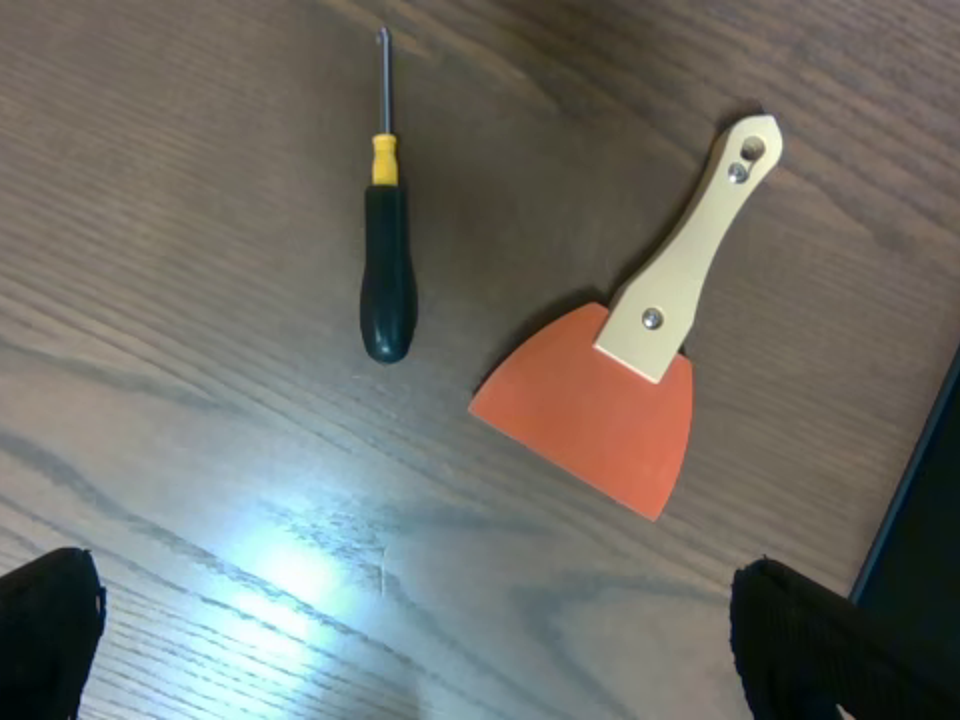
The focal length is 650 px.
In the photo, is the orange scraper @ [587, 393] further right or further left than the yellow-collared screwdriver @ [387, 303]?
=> right
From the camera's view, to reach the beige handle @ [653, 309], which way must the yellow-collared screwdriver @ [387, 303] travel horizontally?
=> right
